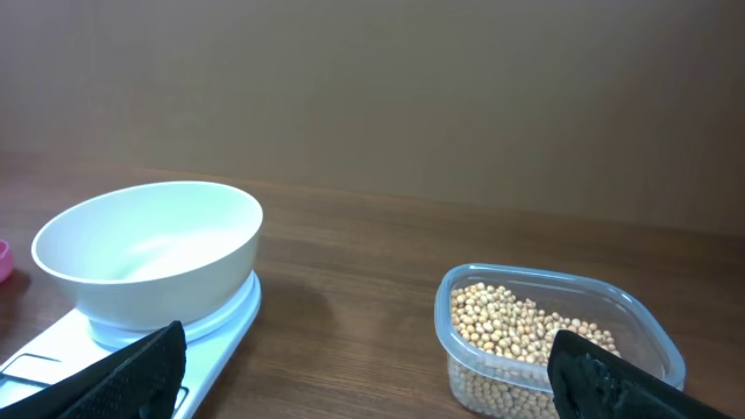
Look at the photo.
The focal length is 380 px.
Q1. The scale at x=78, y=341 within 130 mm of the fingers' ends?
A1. nope

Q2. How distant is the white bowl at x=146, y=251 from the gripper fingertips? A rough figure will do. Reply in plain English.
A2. Straight-line range from the fingertips to the white bowl at x=146, y=251: 35 cm.

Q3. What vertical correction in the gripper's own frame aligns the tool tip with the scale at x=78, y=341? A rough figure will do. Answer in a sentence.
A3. For the arm to point straight at the scale at x=78, y=341, its up/down shift in the gripper's frame is 15 cm down.

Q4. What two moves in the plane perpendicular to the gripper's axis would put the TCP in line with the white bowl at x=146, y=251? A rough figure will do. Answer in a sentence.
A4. The alignment correction needed for the white bowl at x=146, y=251 in the gripper's frame is 22 cm to the left and 12 cm down.

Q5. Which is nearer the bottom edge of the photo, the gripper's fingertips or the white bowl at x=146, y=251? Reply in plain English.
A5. The gripper's fingertips are closer to the bottom edge than the white bowl at x=146, y=251.

